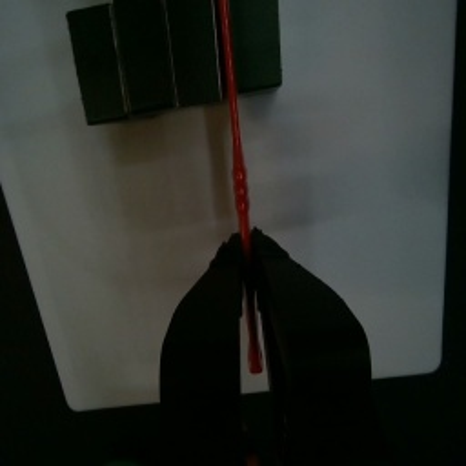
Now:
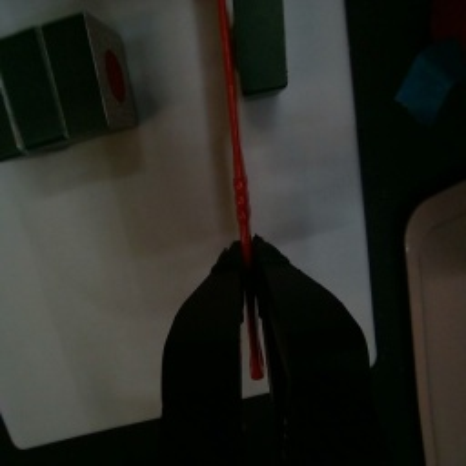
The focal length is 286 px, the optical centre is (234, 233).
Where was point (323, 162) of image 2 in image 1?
[410, 164]
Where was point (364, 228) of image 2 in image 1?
[444, 238]
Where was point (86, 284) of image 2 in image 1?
[142, 262]
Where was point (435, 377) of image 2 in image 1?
out of view
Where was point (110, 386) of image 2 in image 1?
[157, 367]
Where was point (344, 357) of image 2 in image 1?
on the gripper
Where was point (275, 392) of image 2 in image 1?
on the gripper
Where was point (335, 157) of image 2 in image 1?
[425, 160]
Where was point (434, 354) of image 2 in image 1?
out of view
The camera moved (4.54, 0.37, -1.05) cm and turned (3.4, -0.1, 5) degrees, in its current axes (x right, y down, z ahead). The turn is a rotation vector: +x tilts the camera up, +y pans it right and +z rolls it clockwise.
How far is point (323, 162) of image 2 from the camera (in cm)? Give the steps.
In image 1: (410, 164)
Lens distortion: small, but non-square pixels can throw off triangulation
Estimated depth: about 17.6 cm
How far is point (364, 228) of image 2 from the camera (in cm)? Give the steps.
In image 1: (444, 238)
Lens distortion: small
With the camera's turn undone = (444, 238) rotated by (-3.4, 0.1, -5) degrees = (445, 237)
Shift in x = 445 - 364 = 81 px
Pixels from centre = 445 - 234 = 211 px
Depth = (focal length * move right - pixels from centre * move ahead) / shift = (286 * 4.54 - 211 * (-1.05)) / 81 = (1298.44 - (-221.55)) / 81 = 1519.99 / 81 = 18.8 cm
